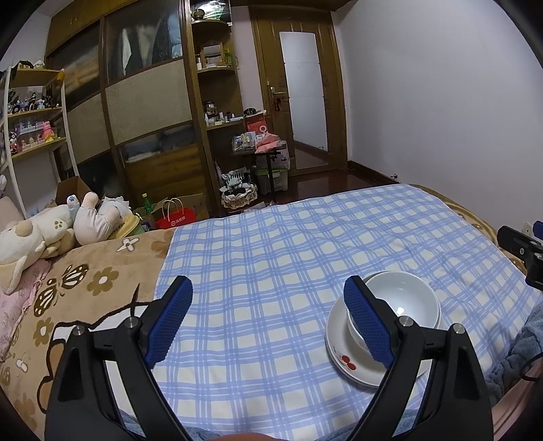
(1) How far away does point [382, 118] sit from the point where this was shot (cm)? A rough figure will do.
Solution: 157 centimeters, roughly.
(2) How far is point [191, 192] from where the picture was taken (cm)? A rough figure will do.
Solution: Roughly 152 centimeters from the viewpoint.
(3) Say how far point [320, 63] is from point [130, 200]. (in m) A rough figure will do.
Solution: Straight line: 2.29 meters.
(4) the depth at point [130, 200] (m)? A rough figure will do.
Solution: 1.42 meters from the camera.
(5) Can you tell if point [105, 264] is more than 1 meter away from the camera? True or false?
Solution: false
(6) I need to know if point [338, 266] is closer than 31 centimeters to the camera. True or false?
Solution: false
